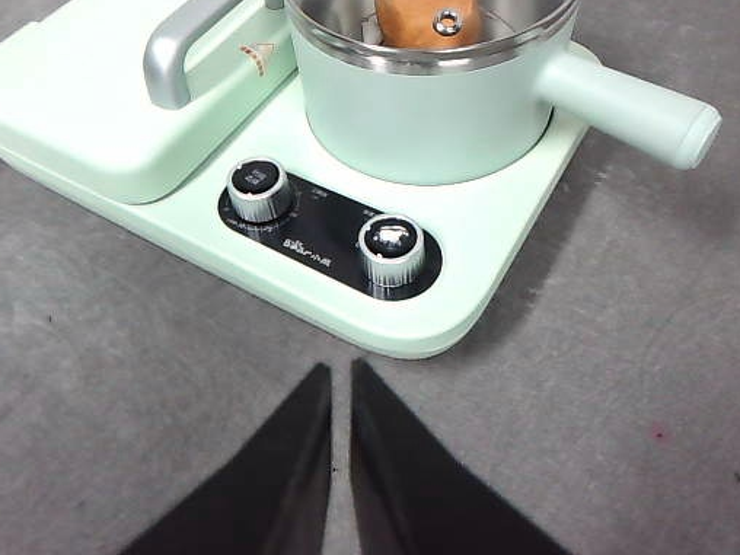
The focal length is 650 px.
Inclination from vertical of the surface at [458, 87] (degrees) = 2
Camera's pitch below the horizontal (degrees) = 56
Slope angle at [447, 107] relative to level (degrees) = 90
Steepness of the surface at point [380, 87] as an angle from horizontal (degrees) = 90
